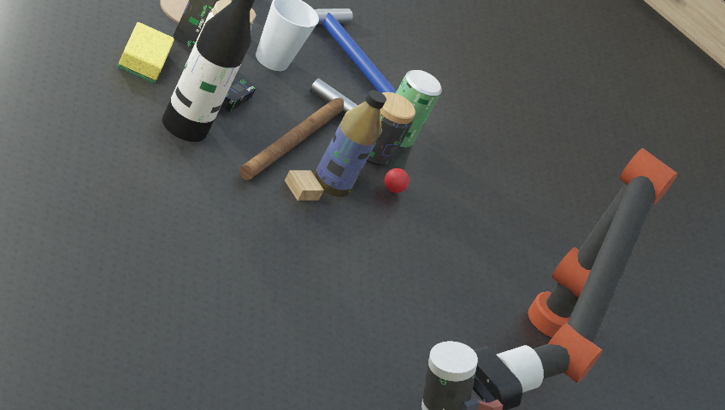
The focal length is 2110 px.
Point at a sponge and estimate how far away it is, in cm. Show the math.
Location: (145, 53)
Edges: (127, 44), (164, 61)
Size in the image = sqrt((164 - 127)**2 + (61 - 44)**2) = 41 px
Actual size ~ 6.4 cm
Distance from the camera = focal length * actual size / size in the image = 2110 * 6.4 / 41 = 329.4 cm
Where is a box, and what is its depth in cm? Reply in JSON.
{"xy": [238, 95], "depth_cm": 342.4}
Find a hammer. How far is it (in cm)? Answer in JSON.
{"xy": [301, 130], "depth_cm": 341.6}
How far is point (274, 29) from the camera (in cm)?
352.1
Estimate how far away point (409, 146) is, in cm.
355.5
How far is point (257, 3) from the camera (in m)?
3.715
